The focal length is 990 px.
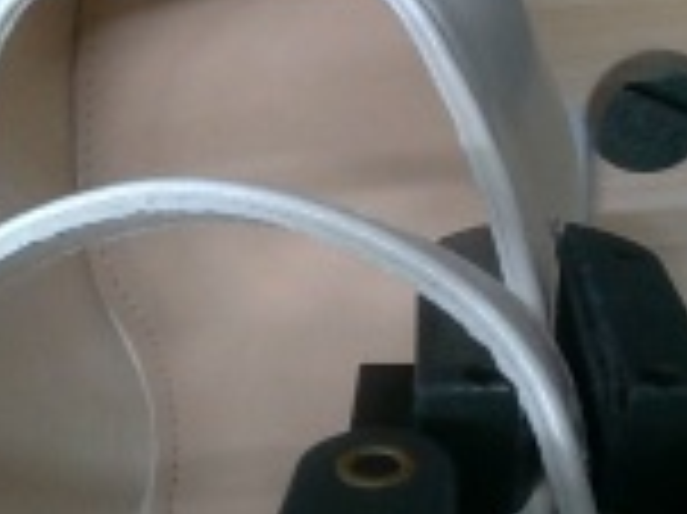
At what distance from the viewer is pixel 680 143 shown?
13.98 inches

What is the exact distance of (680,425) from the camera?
0.248 ft

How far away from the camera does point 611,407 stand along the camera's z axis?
7.8cm

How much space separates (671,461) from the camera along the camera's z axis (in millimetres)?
76

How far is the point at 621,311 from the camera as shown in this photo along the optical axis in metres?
0.089

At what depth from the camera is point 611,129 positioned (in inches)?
14.52

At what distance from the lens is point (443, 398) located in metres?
0.082

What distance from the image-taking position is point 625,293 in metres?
0.092

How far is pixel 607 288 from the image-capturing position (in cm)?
9.3
